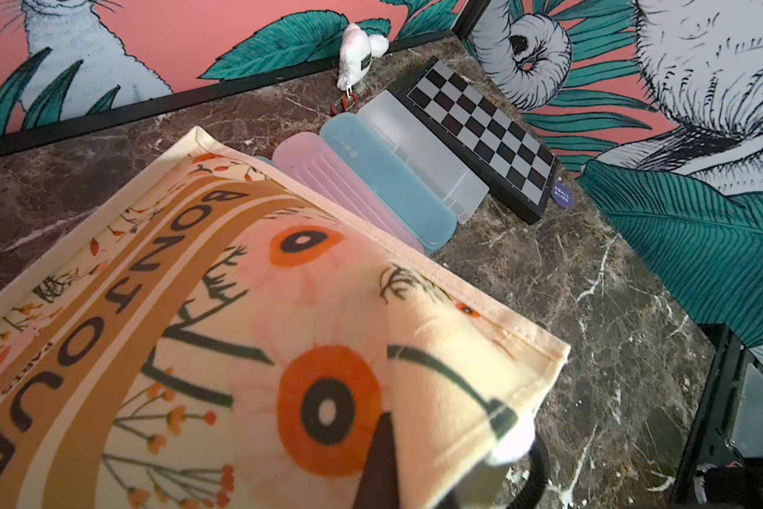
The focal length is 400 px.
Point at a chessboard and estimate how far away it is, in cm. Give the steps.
Pixel: (492, 144)
Endpoints: (420, 72), (547, 198)
Apparent size = √((547 − 420)² + (198 − 72)²) = 179 px
True size ≈ 28.0 cm
Distance from the camera = focal length × true size / apparent size = 400 × 28.0 / 179 = 62.6 cm
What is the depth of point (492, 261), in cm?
56.4
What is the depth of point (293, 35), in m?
0.565
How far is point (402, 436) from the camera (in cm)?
8.0
